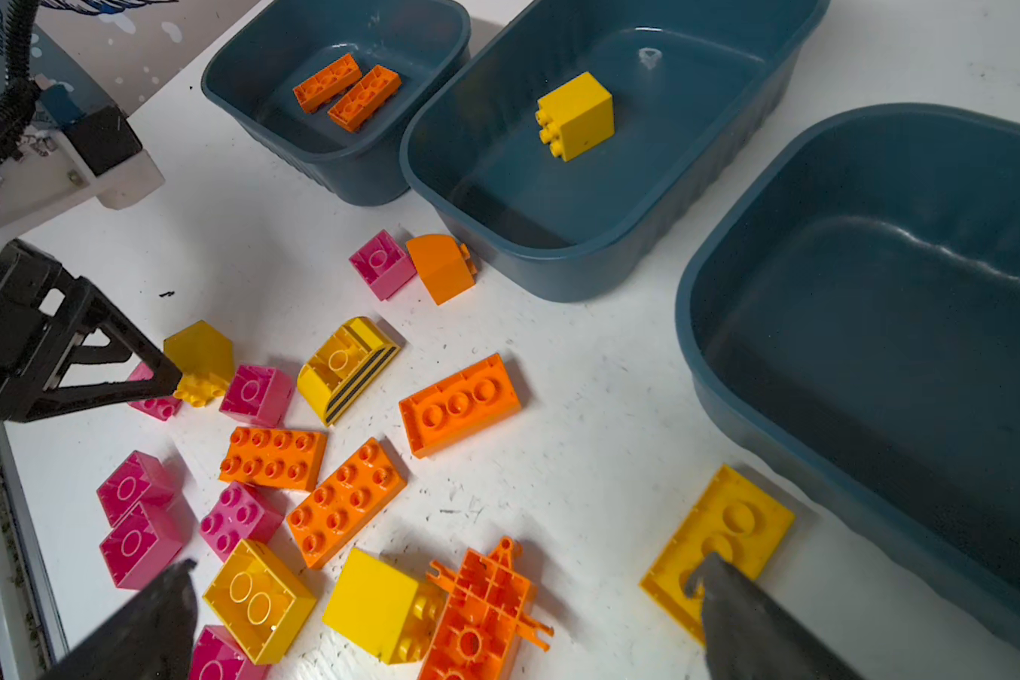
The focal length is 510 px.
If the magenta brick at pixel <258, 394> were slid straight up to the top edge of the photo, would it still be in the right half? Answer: no
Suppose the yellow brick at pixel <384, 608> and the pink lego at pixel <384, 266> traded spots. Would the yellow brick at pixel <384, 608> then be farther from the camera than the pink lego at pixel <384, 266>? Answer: yes
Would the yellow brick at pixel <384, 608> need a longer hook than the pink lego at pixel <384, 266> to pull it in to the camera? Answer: no
